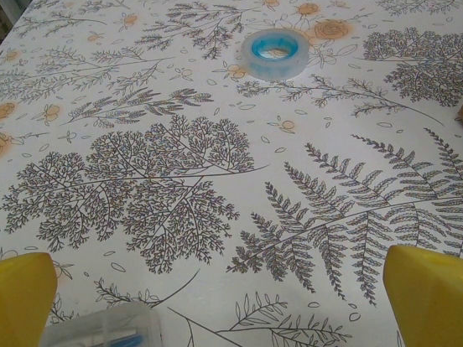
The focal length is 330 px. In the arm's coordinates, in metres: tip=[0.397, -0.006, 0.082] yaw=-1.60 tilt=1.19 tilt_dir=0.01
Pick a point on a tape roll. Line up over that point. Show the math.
Tape roll: pixel (275, 53)
Going straight down, the gripper lands at: (232, 325)
Offset right in the picture ≈ 0.043 m
Offset up in the picture ≈ 0.186 m
Picture right, in the arm's axes = (cos(yaw), sin(yaw)) = (cos(-1.60), sin(-1.60)) = (-0.029, -1.000)
Picture up, in the arm's axes = (-sin(yaw), cos(yaw)) = (1.000, -0.029)
Move = offset right × picture right + offset up × picture up = 0.043 × (-0.029, -1.000) + 0.186 × (1.000, -0.029) = (0.185, -0.048) m
Goal = tip + move = (0.397, -0.006) + (0.185, -0.048) = (0.582, -0.054) m
Length of the move = √(0.185² + (-0.048)²) = 0.191 m
Lined up to begin with (within 0.02 m)? 0.191 ≥ 0.02, so no
